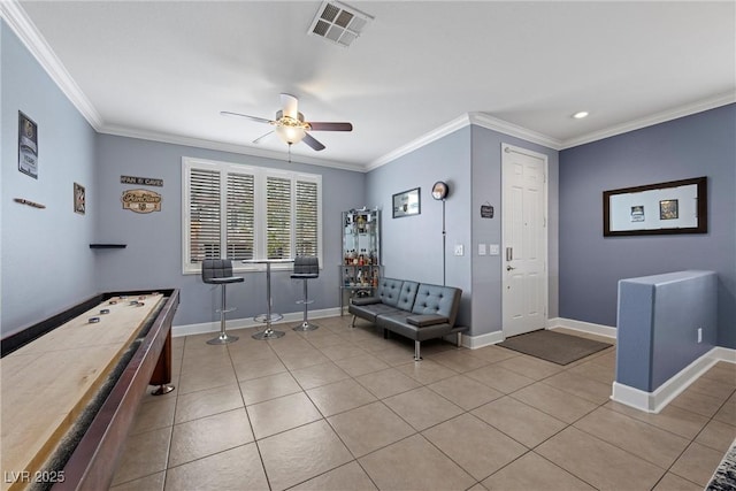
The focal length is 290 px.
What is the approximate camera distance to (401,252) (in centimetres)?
516

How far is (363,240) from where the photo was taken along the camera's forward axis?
5828mm

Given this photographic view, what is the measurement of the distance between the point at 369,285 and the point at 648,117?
4.71 meters

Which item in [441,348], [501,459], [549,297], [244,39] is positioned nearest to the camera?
[501,459]

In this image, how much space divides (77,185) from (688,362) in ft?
21.9

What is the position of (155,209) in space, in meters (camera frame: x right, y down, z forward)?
(-3.16, -0.53, 4.37)

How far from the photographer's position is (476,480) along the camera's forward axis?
1688mm

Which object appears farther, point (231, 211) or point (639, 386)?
point (231, 211)

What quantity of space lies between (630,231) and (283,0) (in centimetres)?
491

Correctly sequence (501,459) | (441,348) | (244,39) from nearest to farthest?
(501,459), (244,39), (441,348)

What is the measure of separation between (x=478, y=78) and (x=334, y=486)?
11.8 ft

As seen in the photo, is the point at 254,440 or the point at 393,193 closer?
the point at 254,440

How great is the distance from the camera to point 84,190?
354 centimetres

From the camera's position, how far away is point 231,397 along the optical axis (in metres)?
2.64

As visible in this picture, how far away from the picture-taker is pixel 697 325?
3.01 metres

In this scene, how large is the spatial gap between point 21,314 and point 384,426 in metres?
2.86

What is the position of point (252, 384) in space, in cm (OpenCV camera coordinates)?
(-113, 137, 288)

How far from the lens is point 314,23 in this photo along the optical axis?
7.27 feet

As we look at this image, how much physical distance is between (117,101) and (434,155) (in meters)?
4.06

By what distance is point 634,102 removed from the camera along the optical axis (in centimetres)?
348

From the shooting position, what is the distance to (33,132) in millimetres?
2406

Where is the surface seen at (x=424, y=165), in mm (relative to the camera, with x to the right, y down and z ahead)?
(900, -1273, 4641)

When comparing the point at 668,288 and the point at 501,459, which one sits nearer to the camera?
the point at 501,459
